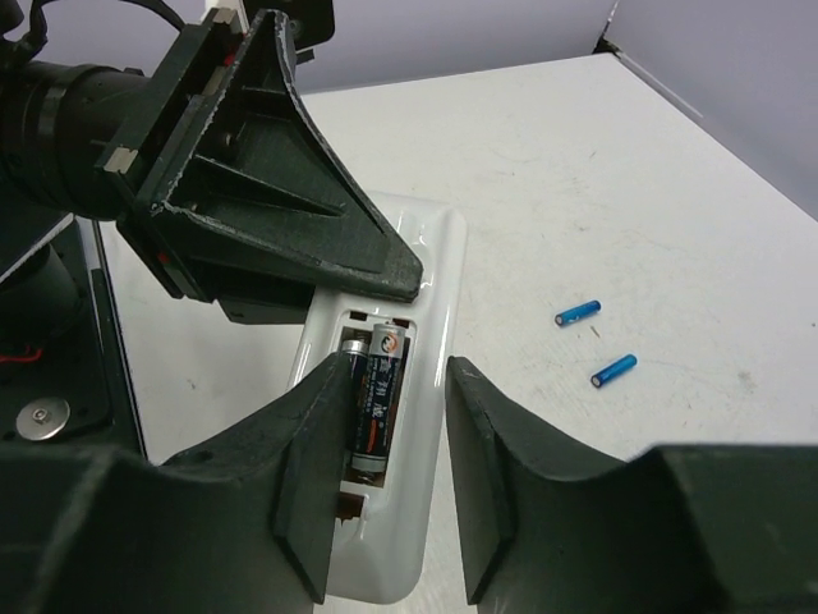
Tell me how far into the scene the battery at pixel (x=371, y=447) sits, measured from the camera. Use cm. The battery at pixel (x=371, y=447) appears at a camera distance of 13.9 cm.
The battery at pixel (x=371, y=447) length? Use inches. The object referred to as the battery at pixel (x=371, y=447) is roughly 1.7 in long.
